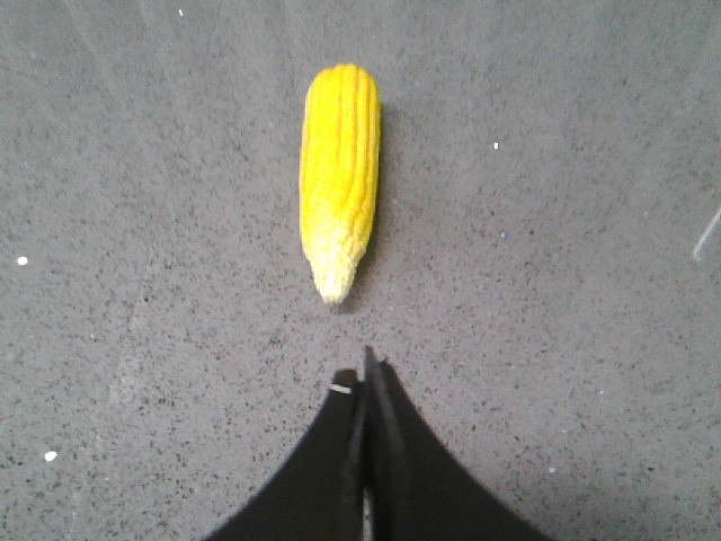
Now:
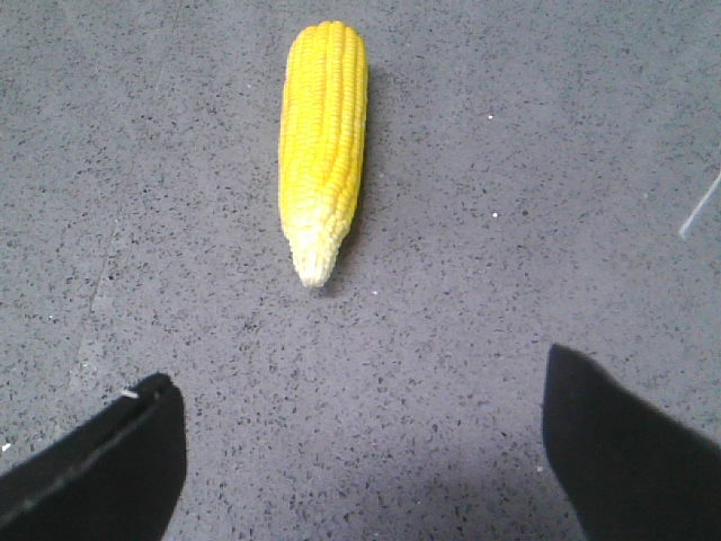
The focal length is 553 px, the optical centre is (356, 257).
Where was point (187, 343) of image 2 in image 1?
[217, 358]
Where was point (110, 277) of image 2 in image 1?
[146, 299]
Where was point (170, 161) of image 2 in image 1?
[199, 194]
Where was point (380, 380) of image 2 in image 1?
hidden
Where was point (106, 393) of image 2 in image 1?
[142, 405]
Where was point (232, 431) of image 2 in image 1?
[260, 438]
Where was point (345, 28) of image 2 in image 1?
[358, 71]
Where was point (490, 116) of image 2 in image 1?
[496, 145]
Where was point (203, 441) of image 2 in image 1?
[233, 447]
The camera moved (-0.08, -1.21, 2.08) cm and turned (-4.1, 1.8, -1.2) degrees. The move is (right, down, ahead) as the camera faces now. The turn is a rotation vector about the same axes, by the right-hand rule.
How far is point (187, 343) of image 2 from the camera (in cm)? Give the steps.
In image 1: (217, 358)
Lens distortion: small
With the camera's turn undone = (217, 358) rotated by (4.1, -1.8, 1.2) degrees = (198, 315)
Shift in y = 315 − 343 = -28 px
Pixels from centre = 315 − 257 = 58 px
Depth = (focal length × move down − pixels from centre × move ahead) ÷ shift = (553 × (-1.21) − 58 × 2.08) ÷ (-28) = (-669.13 − 120.64) ÷ (-28) = -789.77 ÷ (-28) = 28.2 cm
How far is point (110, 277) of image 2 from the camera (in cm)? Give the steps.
In image 1: (146, 299)
Lens distortion: small
With the camera's turn undone = (146, 299) rotated by (4.1, -1.8, 1.2) degrees = (126, 255)
Shift in y = 255 − 277 = -22 px
Pixels from centre = 255 − 257 = -2 px
Depth = (focal length × move down − pixels from centre × move ahead) ÷ shift = (553 × (-1.21) − (-2) × 2.08) ÷ (-22) = (-669.13 − (-4.16)) ÷ (-22) = -664.97 ÷ (-22) = 30.2 cm
